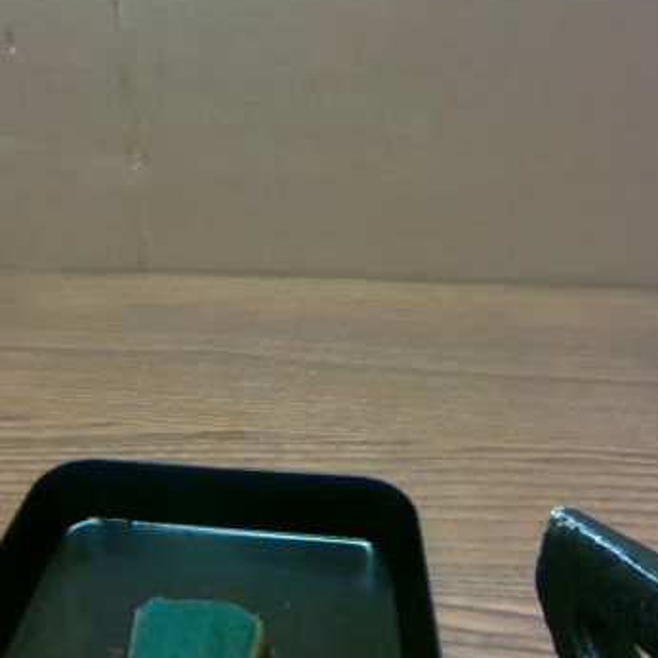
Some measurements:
Tell me the up/down offset of the green sponge at (182, 628) relative to the end effector's line of sight in the wrist image.

Down: 147 mm.

What lateral and vertical jog brings the TCP onto the line toward the tray at (288, 544)?

Right: 25 mm, down: 171 mm.

Depth estimate for the green sponge at (182, 628), please.

247 mm.

